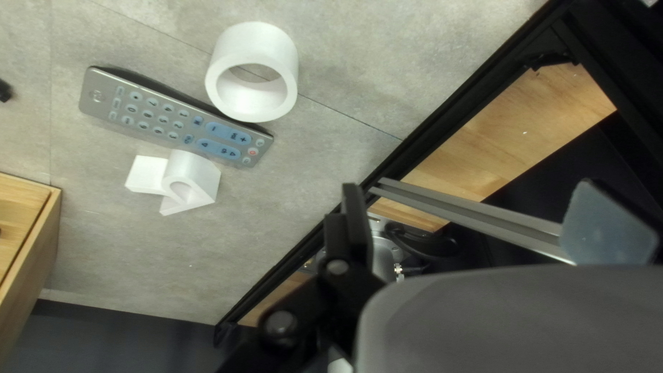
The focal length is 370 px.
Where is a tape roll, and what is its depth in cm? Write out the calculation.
Position in the image: (253, 51)
Edge pixels: (249, 122), (254, 21)
Apparent span = sqrt((254 - 249)**2 + (122 - 21)**2) = 101 px
Physical span ~ 7.3 cm
Distance = focal length * physical span / apparent span = 370 * 7.3 / 101 = 26.7 cm
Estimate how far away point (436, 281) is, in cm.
8.4
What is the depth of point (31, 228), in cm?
37.8
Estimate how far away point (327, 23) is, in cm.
27.4
